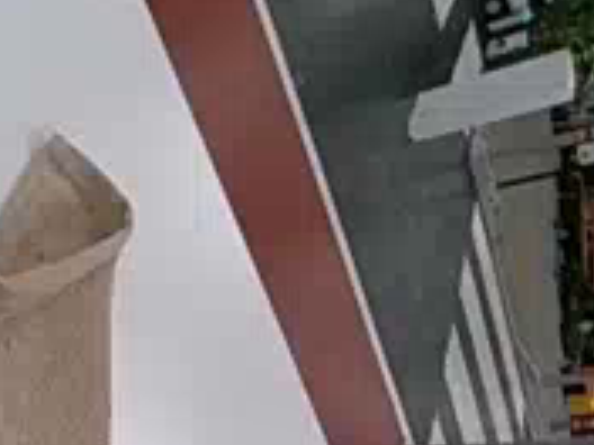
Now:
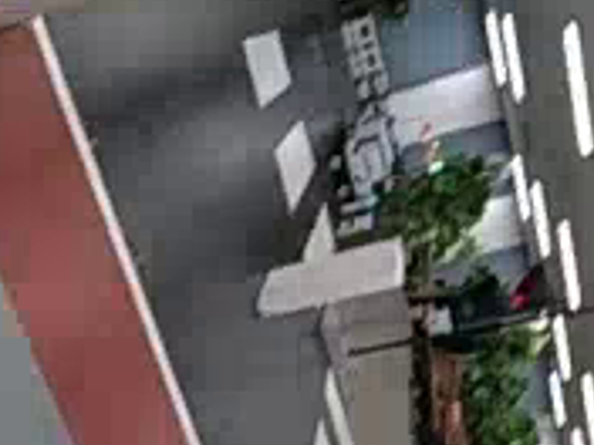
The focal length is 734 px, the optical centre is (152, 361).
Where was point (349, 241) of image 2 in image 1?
[499, 61]
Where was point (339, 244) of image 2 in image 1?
[488, 65]
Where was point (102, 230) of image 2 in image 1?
[263, 40]
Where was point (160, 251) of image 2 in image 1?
[315, 67]
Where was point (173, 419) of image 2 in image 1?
[331, 244]
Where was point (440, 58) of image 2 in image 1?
out of view
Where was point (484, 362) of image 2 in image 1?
out of view
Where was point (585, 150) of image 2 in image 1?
out of view
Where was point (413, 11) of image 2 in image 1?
out of view
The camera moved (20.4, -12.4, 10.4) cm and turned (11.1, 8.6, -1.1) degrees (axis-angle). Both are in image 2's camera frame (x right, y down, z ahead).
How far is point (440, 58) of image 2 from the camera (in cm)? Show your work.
In image 1: out of view, so can't triangulate
Estimated depth ≈ 1177.6 cm
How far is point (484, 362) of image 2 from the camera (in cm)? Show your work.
In image 1: out of view, so can't triangulate
Estimated depth ≈ 1141.9 cm
